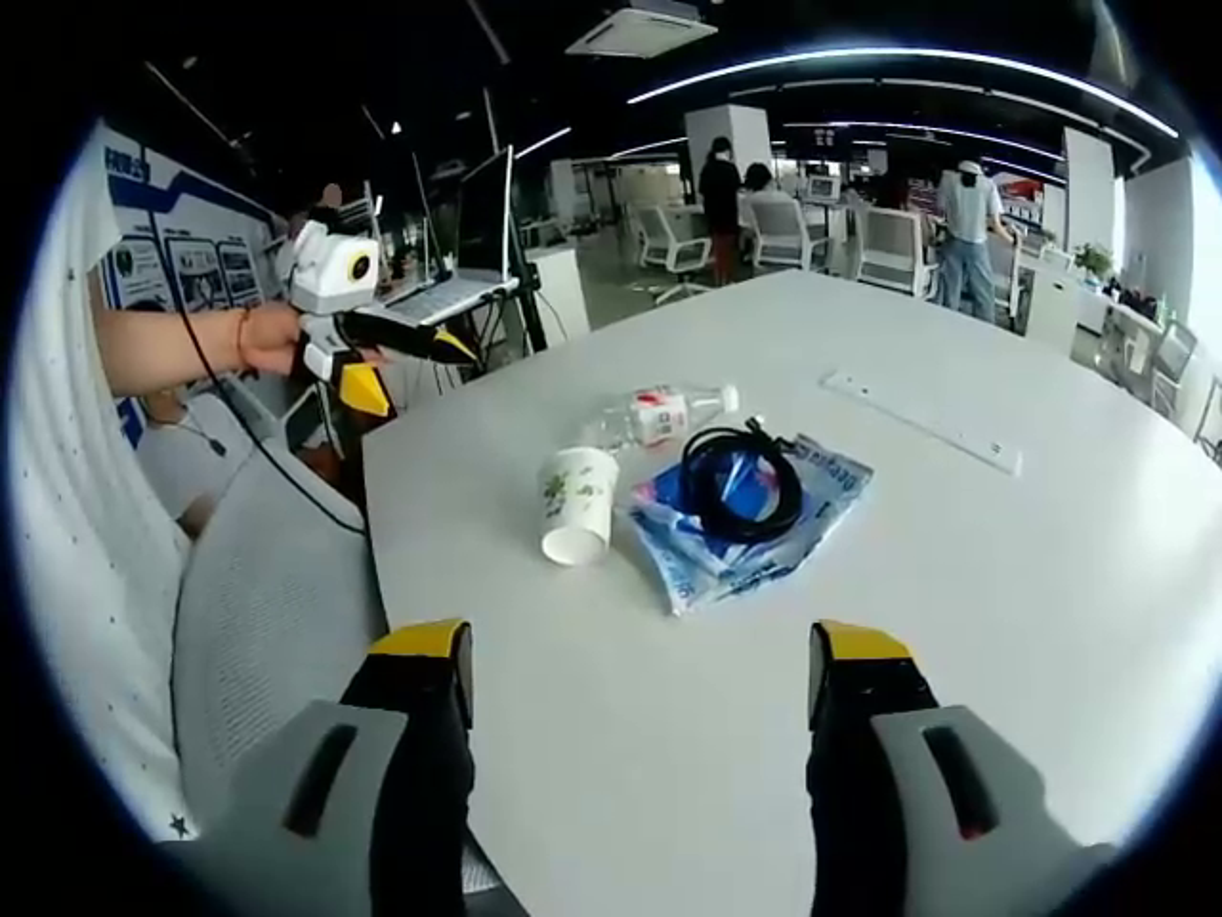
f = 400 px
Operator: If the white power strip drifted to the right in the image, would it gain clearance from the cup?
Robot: yes
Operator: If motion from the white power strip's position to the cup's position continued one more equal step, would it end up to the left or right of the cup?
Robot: left
